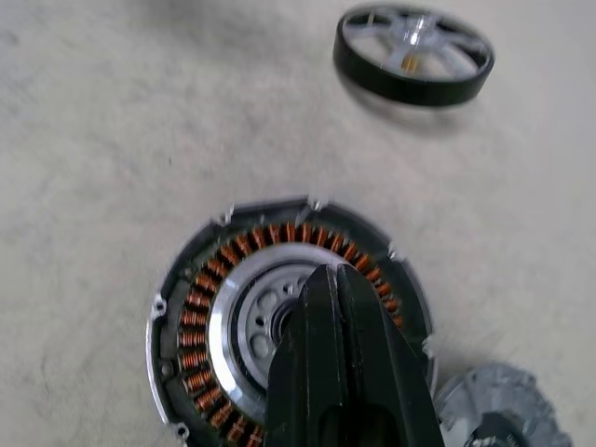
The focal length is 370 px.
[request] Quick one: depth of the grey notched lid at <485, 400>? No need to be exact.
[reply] about 12 cm
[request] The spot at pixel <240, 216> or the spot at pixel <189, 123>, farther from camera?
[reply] the spot at pixel <189, 123>
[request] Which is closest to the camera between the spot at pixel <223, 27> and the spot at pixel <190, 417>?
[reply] the spot at pixel <190, 417>
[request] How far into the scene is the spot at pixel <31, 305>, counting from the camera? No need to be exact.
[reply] about 11 cm
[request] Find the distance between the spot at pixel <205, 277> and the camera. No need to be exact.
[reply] about 11 cm
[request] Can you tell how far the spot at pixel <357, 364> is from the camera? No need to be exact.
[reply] about 6 cm
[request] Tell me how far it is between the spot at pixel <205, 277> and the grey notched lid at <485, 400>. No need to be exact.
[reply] about 10 cm
